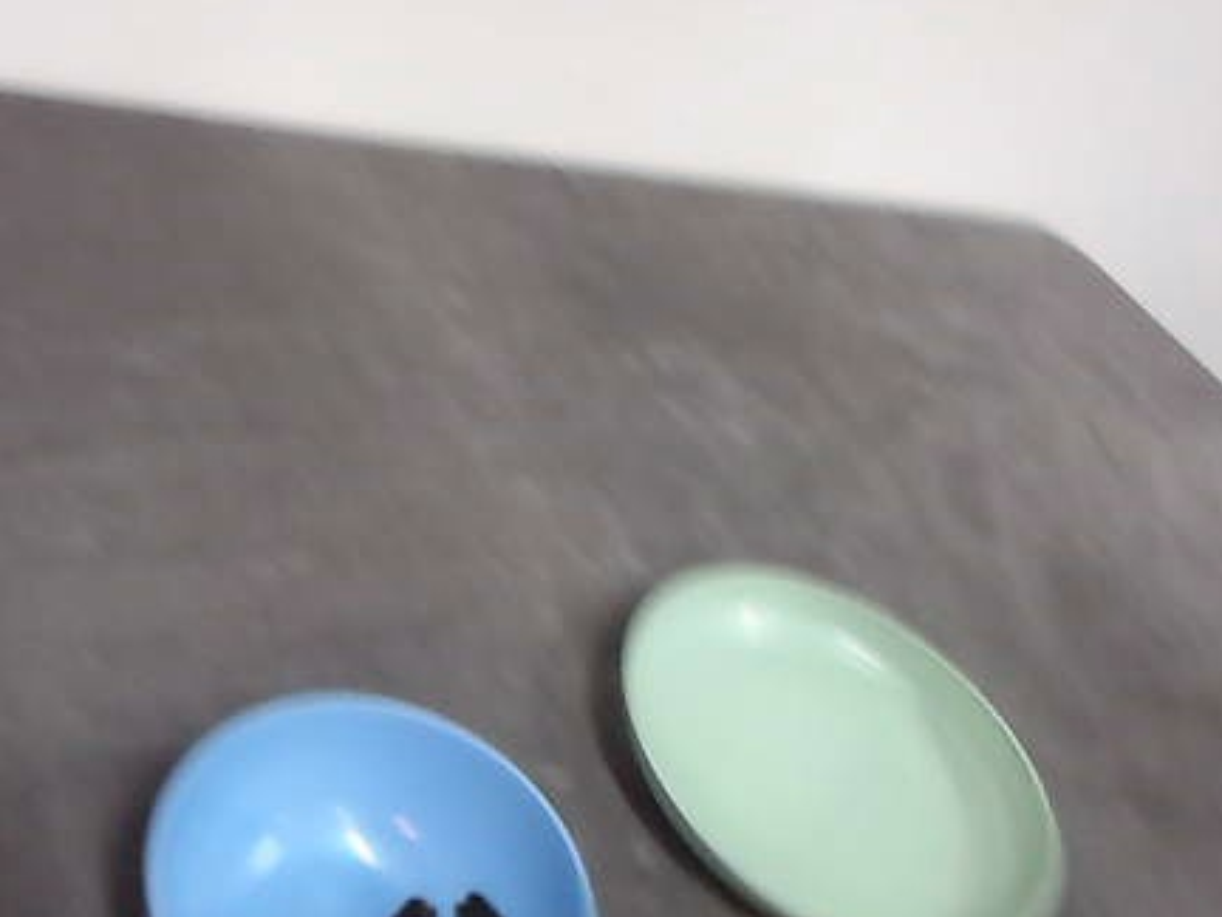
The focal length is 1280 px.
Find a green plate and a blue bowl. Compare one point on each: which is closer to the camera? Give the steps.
Green plate: at (844, 779), depth ≈ 55.4 cm
Blue bowl: at (323, 810), depth ≈ 42.3 cm
Compare the depths: 42.3 < 55.4
Answer: blue bowl
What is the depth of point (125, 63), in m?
0.696
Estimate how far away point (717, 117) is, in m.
0.893
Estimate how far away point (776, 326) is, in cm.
82.4
